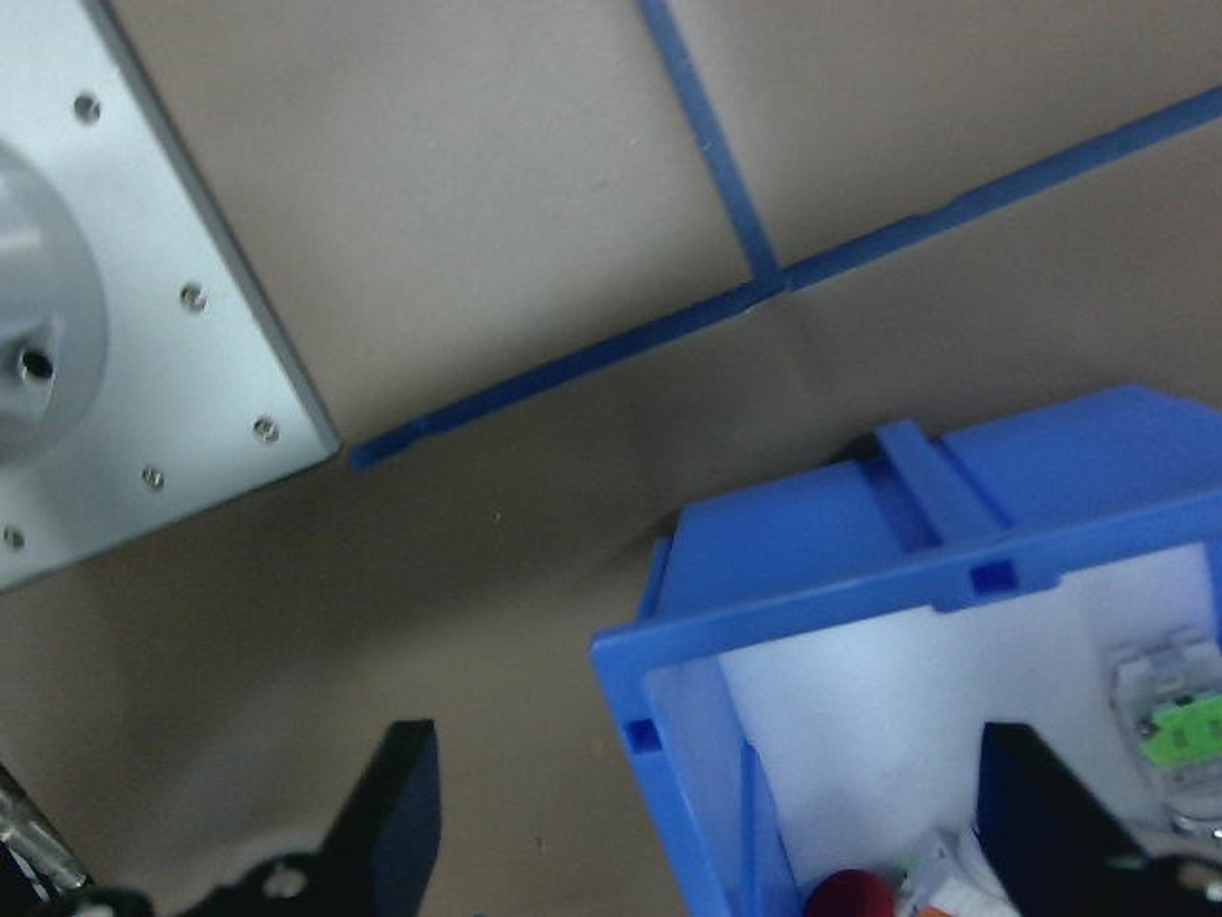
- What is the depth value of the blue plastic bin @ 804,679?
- 34.7 cm
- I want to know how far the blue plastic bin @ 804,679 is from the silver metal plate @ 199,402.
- 27.0 cm
